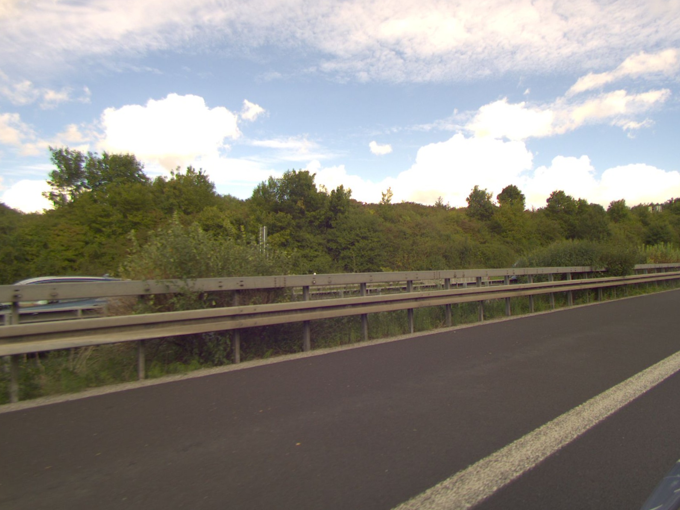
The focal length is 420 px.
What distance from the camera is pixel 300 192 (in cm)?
4643

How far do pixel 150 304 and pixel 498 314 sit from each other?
875 centimetres

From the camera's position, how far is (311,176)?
48.8 m

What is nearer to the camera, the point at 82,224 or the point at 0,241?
the point at 0,241

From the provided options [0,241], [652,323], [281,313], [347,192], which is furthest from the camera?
[347,192]

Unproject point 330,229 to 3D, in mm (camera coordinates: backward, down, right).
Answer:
(-48753, -2881, -1005)

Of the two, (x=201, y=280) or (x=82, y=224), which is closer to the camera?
(x=201, y=280)

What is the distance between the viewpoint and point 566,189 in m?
74.9

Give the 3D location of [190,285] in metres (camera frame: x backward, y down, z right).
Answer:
(-5.88, 0.41, -2.05)

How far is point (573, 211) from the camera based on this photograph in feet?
244

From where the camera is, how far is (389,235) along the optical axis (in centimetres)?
5051

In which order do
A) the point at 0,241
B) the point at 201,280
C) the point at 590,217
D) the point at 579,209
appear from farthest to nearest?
the point at 579,209 → the point at 590,217 → the point at 0,241 → the point at 201,280

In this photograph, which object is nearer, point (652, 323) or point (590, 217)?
point (652, 323)

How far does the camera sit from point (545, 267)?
12.5m

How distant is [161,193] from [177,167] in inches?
122

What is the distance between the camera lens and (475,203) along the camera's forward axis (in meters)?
65.9

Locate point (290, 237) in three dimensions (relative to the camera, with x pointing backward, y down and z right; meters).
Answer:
(-44.75, -1.79, -5.14)

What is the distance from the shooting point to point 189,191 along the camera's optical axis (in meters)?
44.4

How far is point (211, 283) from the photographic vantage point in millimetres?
6152

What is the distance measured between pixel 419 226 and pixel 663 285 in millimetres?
37758

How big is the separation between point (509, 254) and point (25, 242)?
54.3 meters

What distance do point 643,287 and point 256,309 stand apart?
18752 millimetres

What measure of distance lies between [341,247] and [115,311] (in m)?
41.4
